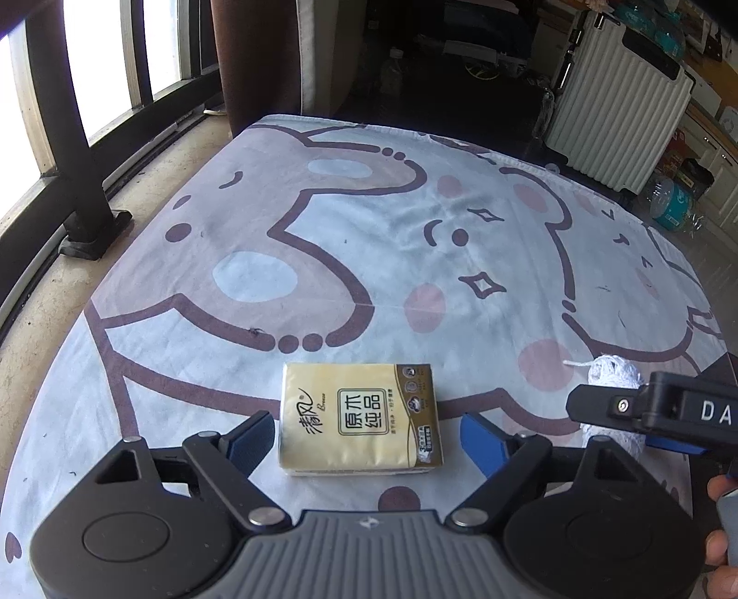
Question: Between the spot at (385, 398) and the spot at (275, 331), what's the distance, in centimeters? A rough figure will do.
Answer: Approx. 8 centimeters

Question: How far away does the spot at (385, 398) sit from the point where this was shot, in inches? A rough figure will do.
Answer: Approx. 6 inches

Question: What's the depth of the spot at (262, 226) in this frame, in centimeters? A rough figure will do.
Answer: Approx. 26 centimeters

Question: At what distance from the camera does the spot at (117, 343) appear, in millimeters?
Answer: Approx. 189 millimeters

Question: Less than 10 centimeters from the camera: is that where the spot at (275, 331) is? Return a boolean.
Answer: False

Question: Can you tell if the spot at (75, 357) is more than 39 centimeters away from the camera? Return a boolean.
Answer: False

